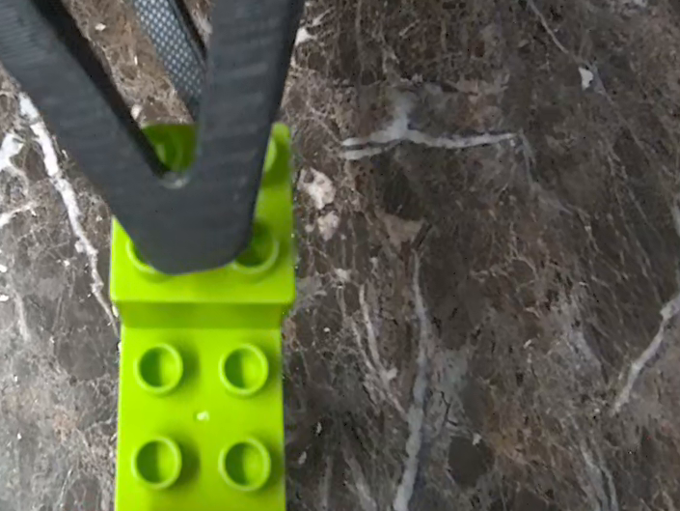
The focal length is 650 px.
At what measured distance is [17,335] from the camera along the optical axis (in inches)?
9.09

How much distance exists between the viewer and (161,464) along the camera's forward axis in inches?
4.40

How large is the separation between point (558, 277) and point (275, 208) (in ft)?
0.64

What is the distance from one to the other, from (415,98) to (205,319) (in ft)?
0.66

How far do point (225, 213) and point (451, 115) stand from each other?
215 mm

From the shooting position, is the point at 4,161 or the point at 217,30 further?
the point at 4,161

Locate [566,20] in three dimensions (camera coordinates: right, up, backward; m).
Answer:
(0.091, 0.093, -0.317)

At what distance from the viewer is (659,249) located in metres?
0.30

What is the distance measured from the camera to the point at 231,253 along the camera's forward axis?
0.318 feet

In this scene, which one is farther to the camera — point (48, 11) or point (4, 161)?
point (4, 161)

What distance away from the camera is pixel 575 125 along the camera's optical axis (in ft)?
1.00

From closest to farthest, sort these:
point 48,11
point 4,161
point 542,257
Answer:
point 48,11
point 4,161
point 542,257

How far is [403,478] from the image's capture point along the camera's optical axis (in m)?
0.25

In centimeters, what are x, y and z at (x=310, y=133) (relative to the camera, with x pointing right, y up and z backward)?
(-1.5, 4.7, -27.9)

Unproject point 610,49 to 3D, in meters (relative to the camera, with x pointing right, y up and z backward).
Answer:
(0.107, 0.081, -0.317)

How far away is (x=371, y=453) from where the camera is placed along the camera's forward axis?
25.1cm

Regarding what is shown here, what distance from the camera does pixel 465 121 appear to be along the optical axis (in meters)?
0.29

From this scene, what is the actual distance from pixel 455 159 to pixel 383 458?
0.12 meters

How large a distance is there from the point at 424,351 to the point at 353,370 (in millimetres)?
28

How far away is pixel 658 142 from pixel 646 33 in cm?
4.7

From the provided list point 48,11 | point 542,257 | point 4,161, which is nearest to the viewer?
point 48,11

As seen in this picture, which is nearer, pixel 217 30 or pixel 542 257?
pixel 217 30

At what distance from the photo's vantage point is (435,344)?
26.7 cm
